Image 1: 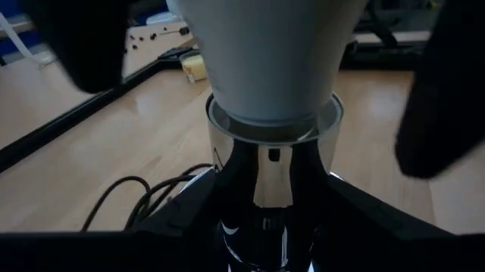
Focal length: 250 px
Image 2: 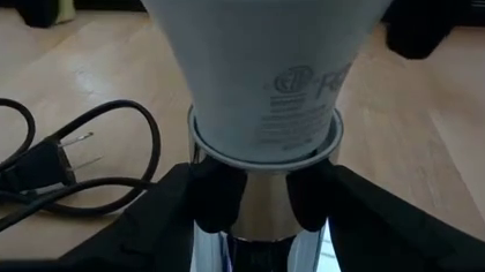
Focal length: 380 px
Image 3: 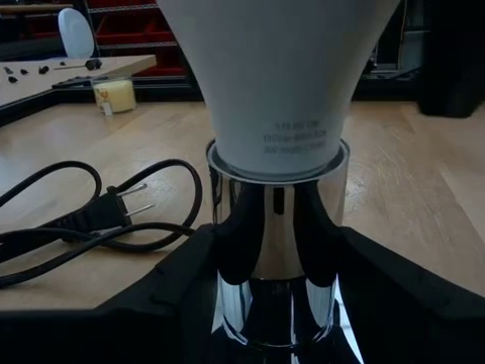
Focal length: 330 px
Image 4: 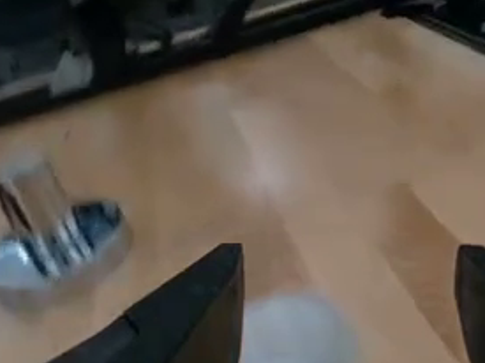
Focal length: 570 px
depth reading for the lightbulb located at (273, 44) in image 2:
5.9 centimetres
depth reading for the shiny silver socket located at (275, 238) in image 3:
8.6 centimetres
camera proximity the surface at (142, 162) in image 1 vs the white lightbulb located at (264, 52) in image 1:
The white lightbulb located at (264, 52) in image 1
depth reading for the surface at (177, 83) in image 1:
46.3 centimetres
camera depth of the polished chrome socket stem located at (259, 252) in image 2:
9.9 centimetres
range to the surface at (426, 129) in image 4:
45.9 centimetres
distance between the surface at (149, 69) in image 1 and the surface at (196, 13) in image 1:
51.8 centimetres
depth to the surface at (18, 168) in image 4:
36.8 centimetres
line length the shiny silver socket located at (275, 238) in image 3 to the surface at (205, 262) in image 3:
2.0 centimetres
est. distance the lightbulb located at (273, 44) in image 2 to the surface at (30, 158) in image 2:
16.2 centimetres
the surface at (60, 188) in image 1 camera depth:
27.9 centimetres
